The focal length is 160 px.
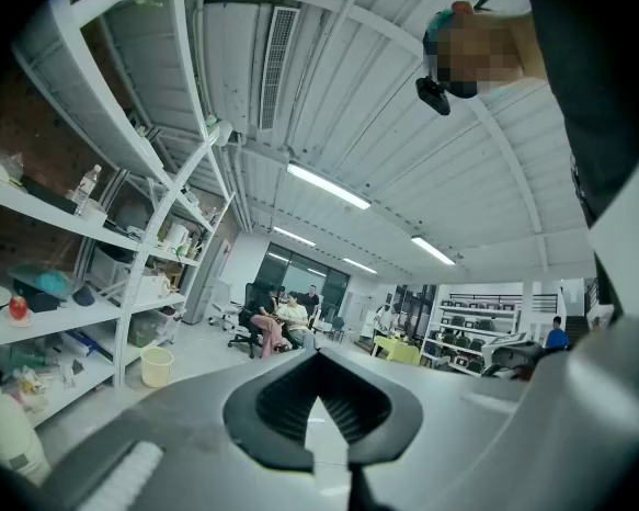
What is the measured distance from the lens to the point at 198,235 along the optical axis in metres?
1.974

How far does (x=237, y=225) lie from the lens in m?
4.663

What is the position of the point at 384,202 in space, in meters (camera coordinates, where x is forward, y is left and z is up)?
(2.468, -1.012, 0.837)

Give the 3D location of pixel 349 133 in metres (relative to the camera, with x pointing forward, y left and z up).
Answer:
(1.608, -0.336, 1.356)

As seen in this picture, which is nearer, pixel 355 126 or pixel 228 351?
pixel 355 126

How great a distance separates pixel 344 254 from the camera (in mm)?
4741

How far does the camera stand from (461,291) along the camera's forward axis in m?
5.771

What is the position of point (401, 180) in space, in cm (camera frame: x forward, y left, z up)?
(194.8, -106.4, 97.8)

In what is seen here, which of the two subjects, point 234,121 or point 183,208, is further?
point 234,121

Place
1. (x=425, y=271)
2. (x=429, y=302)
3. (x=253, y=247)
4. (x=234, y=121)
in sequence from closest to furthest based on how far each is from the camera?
(x=234, y=121), (x=425, y=271), (x=253, y=247), (x=429, y=302)

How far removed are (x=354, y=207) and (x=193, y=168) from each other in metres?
2.498

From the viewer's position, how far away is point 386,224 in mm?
3001

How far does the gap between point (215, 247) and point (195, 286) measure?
26.79 inches

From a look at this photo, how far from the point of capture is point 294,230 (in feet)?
14.517

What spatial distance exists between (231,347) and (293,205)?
2.909 metres

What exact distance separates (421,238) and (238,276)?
4.738 m

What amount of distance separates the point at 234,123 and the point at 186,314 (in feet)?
8.626

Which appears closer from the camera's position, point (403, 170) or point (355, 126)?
point (355, 126)

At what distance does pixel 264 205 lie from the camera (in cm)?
381.4

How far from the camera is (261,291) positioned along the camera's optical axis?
250.3cm

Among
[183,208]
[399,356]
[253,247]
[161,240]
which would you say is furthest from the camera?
[253,247]

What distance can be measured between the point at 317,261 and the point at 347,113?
4163mm

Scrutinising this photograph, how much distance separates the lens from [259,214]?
431.1cm
